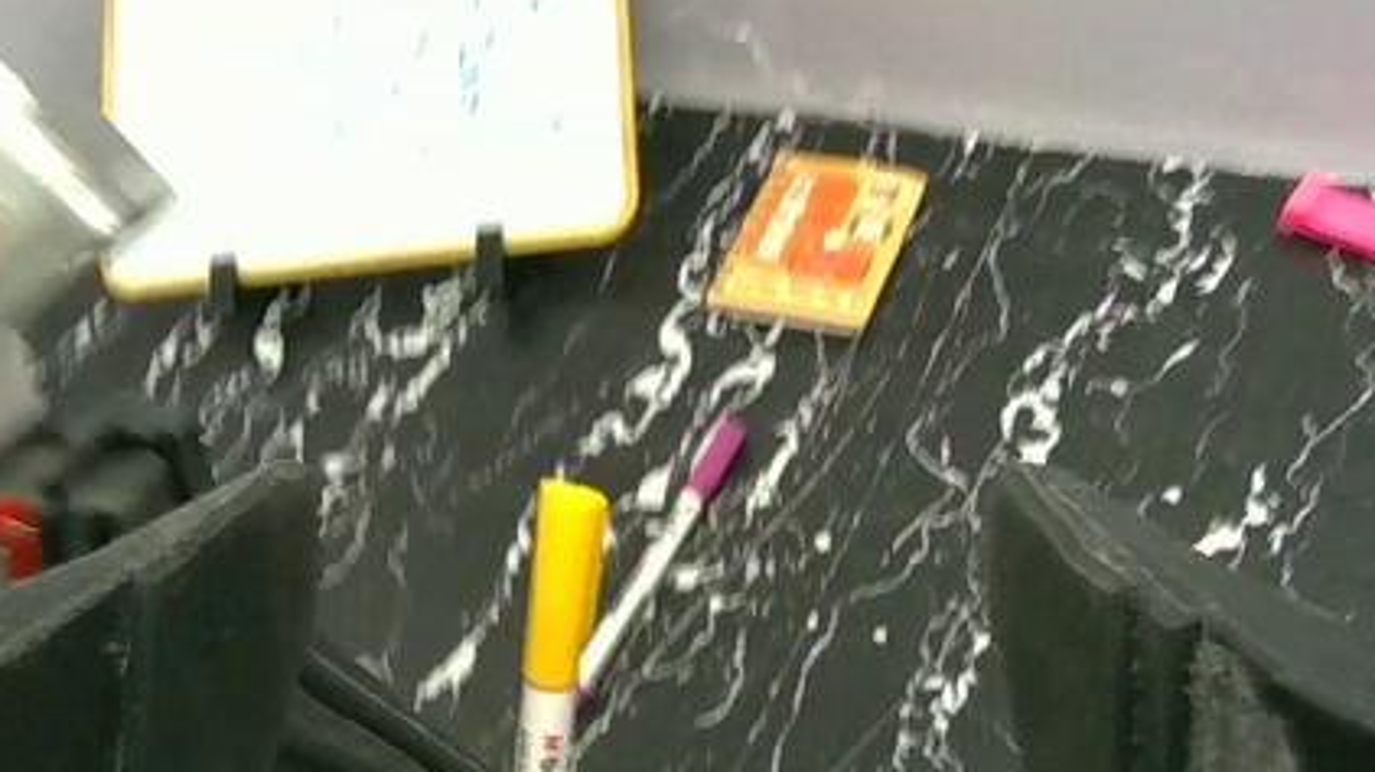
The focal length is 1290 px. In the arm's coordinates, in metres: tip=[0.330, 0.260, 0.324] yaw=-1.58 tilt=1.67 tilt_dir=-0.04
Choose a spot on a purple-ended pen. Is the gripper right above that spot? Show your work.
Purple-ended pen: at (724, 444)
Where the gripper would land: below the picture
Error right in the picture: about -0.052 m
Error up in the picture: about 0.263 m
Picture right, in the arm's axes = (cos(yaw), sin(yaw)) = (cos(-1.58), sin(-1.58)) = (-0.009, -1.000)
Picture up, in the arm's axes = (-sin(yaw), cos(yaw)) = (1.000, -0.009)
Move = error right * picture right + error up * picture up = -0.052 * (-0.009, -1.000) + 0.263 * (1.000, -0.009) = (0.263, 0.050) m
New position = tip + move = (0.330, 0.260) + (0.263, 0.050) = (0.593, 0.310) m
Distance to move = sqrt(0.263^2 + 0.050^2) = 0.268 m
Lined up (within 0.02 m)? 0.268 >= 0.02, so no
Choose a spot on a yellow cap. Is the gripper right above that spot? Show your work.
Yellow cap: at (571, 509)
Where the gripper would land: below the picture
Error right in the picture: about -0.034 m
Error up in the picture: about 0.053 m
Picture right, in the arm's axes = (cos(yaw), sin(yaw)) = (cos(-1.58), sin(-1.58)) = (-0.009, -1.000)
Picture up, in the arm's axes = (-sin(yaw), cos(yaw)) = (1.000, -0.009)
Move = error right * picture right + error up * picture up = -0.034 * (-0.009, -1.000) + 0.053 * (1.000, -0.009) = (0.053, 0.034) m
New position = tip + move = (0.330, 0.260) + (0.053, 0.034) = (0.383, 0.294) m
Distance to move = sqrt(0.053^2 + 0.034^2) = 0.063 m
Lined up (within 0.02 m)? 0.063 >= 0.02, so no
